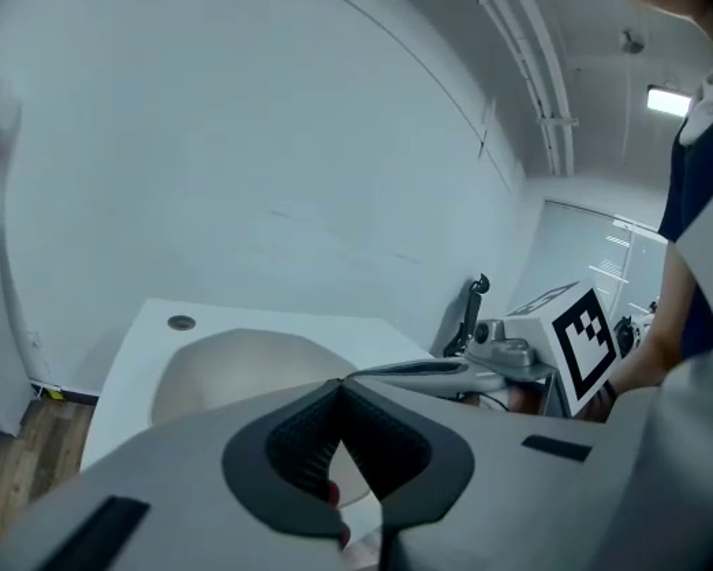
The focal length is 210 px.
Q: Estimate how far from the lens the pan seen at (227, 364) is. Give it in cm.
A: 31.4cm.
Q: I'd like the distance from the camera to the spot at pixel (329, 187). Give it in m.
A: 0.902m.
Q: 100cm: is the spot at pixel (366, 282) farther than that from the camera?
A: Yes.
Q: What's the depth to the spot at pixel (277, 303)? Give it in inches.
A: 36.3in.
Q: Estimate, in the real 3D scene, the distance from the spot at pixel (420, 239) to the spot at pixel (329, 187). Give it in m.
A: 0.765m.
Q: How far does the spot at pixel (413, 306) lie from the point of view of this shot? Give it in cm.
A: 158.9cm.
